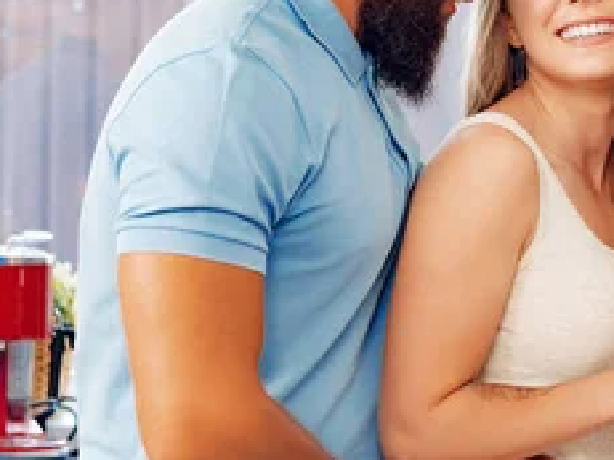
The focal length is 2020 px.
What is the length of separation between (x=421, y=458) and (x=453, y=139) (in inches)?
12.0

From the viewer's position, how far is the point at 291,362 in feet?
5.75

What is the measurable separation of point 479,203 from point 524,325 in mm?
128

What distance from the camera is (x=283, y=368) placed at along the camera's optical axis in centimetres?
175

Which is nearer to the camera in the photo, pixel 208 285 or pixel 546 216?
pixel 208 285

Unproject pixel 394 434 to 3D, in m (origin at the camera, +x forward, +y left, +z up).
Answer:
(1.85, -0.08, -0.19)

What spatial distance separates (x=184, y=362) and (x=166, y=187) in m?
0.14

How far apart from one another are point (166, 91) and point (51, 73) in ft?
5.15

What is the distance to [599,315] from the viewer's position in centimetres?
189

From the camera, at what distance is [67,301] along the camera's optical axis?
120 inches

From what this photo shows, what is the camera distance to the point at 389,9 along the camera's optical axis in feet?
6.07

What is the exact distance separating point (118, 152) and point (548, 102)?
507 mm

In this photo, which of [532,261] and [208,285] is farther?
[532,261]

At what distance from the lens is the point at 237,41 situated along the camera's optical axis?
169 centimetres

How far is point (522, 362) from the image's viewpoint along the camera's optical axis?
1.89m

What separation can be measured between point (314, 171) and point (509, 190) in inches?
8.9

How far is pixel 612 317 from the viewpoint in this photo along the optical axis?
1.90 m

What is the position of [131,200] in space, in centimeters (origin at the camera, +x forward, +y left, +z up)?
(162, 14, 2)

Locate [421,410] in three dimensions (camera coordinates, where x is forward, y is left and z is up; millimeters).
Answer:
(1821, -103, -163)

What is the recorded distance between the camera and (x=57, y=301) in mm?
3034
